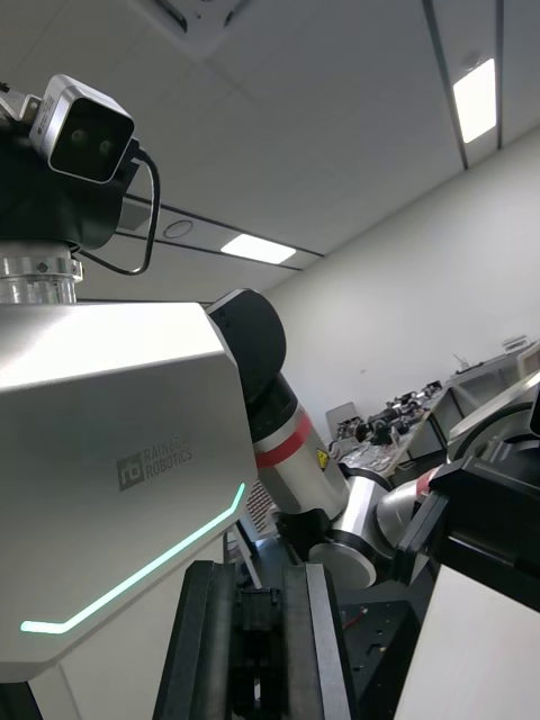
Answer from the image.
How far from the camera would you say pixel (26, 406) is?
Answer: 0.18 meters
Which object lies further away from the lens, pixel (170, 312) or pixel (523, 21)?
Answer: pixel (523, 21)
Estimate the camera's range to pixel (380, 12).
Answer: 2.14 meters
